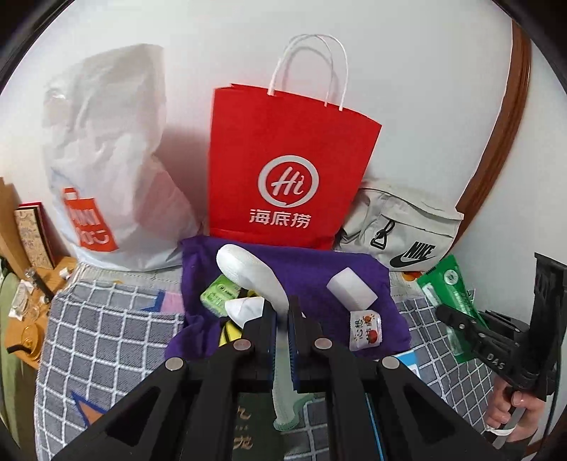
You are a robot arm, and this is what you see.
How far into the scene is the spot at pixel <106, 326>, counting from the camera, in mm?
~228 mm
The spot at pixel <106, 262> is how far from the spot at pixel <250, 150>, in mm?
~288 mm
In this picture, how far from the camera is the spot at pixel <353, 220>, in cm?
~40.1 cm
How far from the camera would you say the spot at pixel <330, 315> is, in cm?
~33.4 cm
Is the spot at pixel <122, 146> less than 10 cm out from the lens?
no
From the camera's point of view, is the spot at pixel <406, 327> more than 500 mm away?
no
